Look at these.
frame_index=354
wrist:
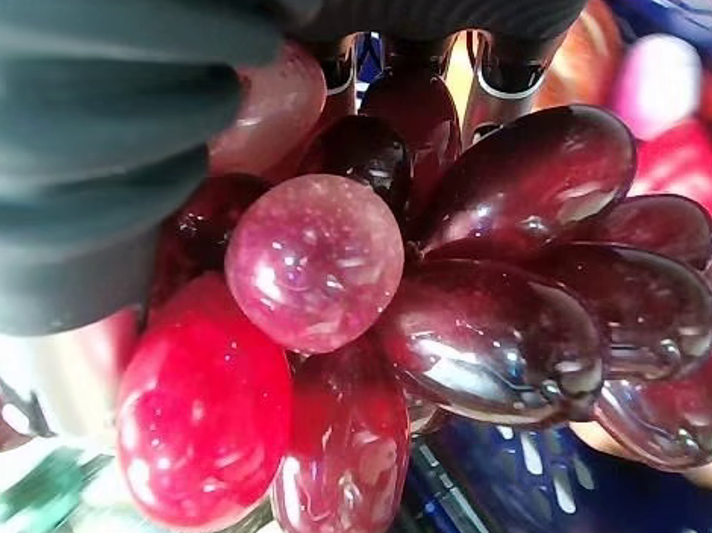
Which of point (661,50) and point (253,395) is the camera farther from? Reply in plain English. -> Of point (661,50) and point (253,395), the more distant from the viewpoint is point (661,50).
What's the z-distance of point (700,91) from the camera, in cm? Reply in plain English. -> The estimated depth of point (700,91) from the camera is 34.6 cm.
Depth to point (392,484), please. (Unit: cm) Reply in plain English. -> In camera coordinates, point (392,484) has a depth of 7.8 cm.
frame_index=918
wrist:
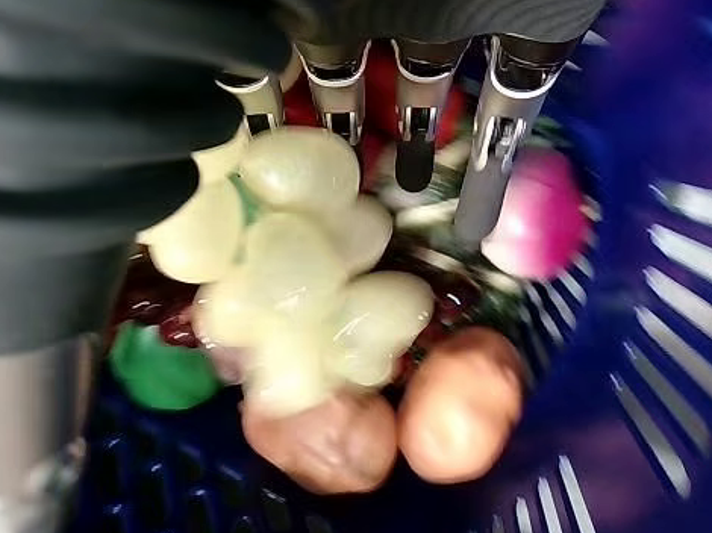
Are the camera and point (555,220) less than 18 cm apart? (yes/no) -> No
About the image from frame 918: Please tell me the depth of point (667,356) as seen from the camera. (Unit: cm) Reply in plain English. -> The distance from the camera to point (667,356) is 19.0 cm.
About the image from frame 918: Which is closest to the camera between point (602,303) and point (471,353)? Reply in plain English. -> Comparing how far point (602,303) and point (471,353) are from the camera, the nearer is point (602,303).
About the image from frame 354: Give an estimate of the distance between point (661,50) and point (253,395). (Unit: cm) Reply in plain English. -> The estimated distance from point (253,395) to point (661,50) is 39.0 cm.
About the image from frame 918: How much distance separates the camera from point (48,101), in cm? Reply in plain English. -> The scene depth at point (48,101) is 4.7 cm.
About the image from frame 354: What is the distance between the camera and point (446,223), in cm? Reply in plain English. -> The z-distance from the camera to point (446,223) is 8.4 cm.
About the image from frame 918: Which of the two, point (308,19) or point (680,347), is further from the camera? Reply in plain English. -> Between point (308,19) and point (680,347), the object deeper in the scene is point (680,347).
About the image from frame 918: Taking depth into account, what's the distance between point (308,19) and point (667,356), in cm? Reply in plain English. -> Measured in 3D, the distance from point (308,19) to point (667,356) is 19.2 cm.
